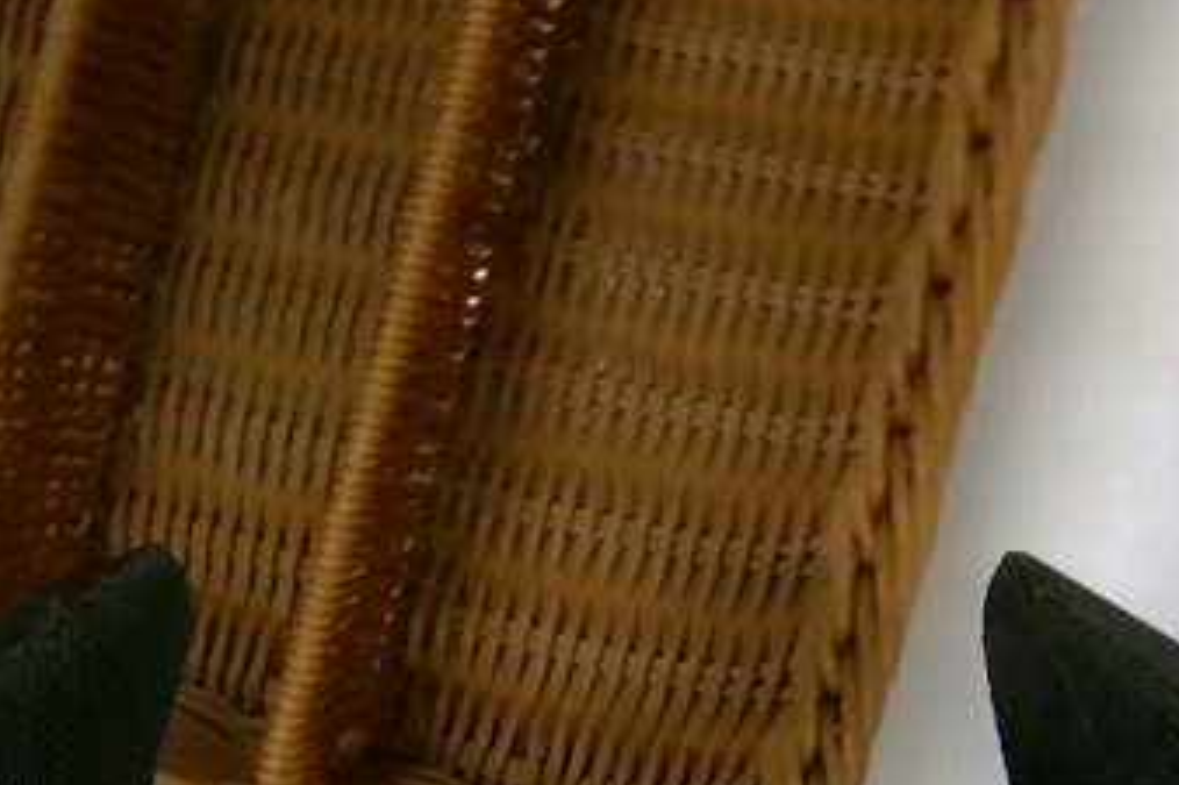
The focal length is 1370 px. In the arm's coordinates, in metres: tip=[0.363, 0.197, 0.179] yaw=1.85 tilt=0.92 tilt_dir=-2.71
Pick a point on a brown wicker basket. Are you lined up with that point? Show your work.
Brown wicker basket: pixel (368, 88)
Going straight down, the gripper lands at: (748, 513)
Gap right in the picture ≈ -0.089 m
Gap up in the picture ≈ 0.097 m
Picture right, in the arm's axes = (cos(yaw), sin(yaw)) = (cos(1.85), sin(1.85)) = (-0.276, 0.961)
Picture up, in the arm's axes = (-sin(yaw), cos(yaw)) = (-0.961, -0.276)
Move = gap right × picture right + gap up × picture up = -0.089 × (-0.276, 0.961) + 0.097 × (-0.961, -0.276) = (-0.069, -0.112) m
Target = tip + move = (0.363, 0.197) + (-0.069, -0.112) = (0.294, 0.085) m
Length of the move = √((-0.069)² + (-0.112)²) = 0.132 m
Lined up (within 0.02 m)? 0.132 ≥ 0.02, so no
